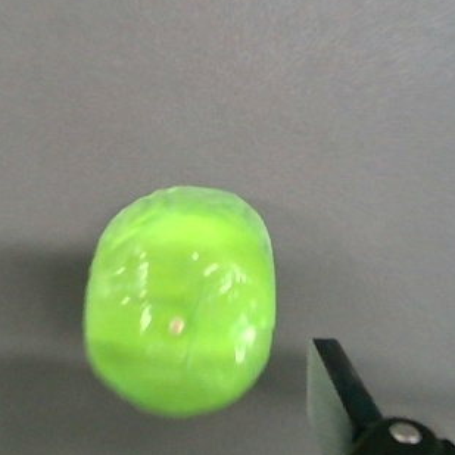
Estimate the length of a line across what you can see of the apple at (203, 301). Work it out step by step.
True size: about 5.7 cm
Opposite edges: (84, 301), (276, 301)
Size in the image = 276 - 84 = 192 px
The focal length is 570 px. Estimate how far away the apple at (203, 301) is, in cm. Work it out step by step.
Depth = focal length * true size / size in the image = 570 * 5.7 / 192 = 16.9 cm
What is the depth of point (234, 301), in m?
0.160
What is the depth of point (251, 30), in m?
0.230
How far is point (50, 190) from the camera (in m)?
0.239
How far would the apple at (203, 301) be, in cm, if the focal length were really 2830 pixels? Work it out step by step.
Depth = focal length * true size / size in the image = 2830 * 5.7 / 192 = 84.0 cm
